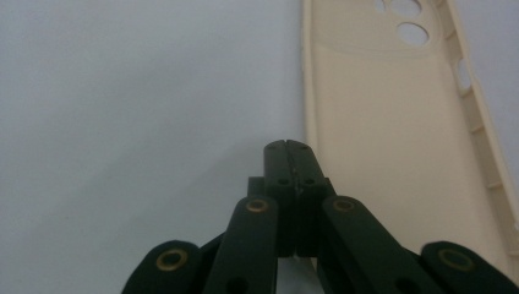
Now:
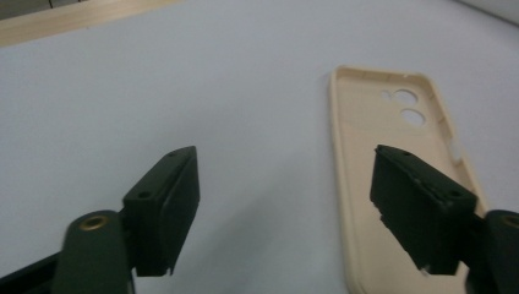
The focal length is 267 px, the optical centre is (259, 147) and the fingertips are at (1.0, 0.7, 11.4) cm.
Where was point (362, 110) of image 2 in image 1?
[346, 27]
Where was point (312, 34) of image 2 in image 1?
out of view
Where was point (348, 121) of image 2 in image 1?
[324, 42]
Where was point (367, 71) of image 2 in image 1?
out of view
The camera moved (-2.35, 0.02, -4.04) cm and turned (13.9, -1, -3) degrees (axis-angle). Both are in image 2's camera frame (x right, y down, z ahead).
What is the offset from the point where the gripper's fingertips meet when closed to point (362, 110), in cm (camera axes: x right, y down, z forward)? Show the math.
Match in image 1: (346, 27)
Lens distortion: small
Without the rotation = (346, 27) rotated by (-13.9, 1, 3) degrees = (349, 102)
Parallax in x = 349 - 362 = -13 px
Pixels from centre = 349 - 259 = 90 px
Depth = (focal length · move right - pixels from centre · move ahead) / parallax = (267 · (-2.35) - 90 · (-4.04)) / (-13) = (-627.45 - (-363.6)) / (-13) = -263.85 / (-13) = 20.3 cm
Right of the camera = (x - centre x) · depth / focal length = (362 - 259) · 20.3 / 267 = 7.8 cm
Down from the camera = (y - centre y) · depth / focal length = (110 - 147) · 20.3 / 267 = -2.8 cm
From the fingertips = (right, down, depth) - fingertips = (7.8, -2.8, 20.3) - (1.0, 0.7, 11.4) = (6.8, -3.5, 8.9) cm
Between the fingers? no
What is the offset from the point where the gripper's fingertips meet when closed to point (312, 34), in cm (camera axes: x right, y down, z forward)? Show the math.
Match in image 1: out of view, so can't triangulate
Depth ≈ 25.4 cm
Right of the camera = (x - centre x) · depth / focal length = (312 - 259) · 25.4 / 267 = 5.0 cm
Down from the camera = (y - centre y) · depth / focal length = (34 - 147) · 25.4 / 267 = -10.7 cm
From the fingertips = (right, down, depth) - fingertips = (5.0, -10.7, 25.4) - (1.0, 0.7, 11.4) = (4.0, -11.4, 14.0) cm
Between the fingers? no
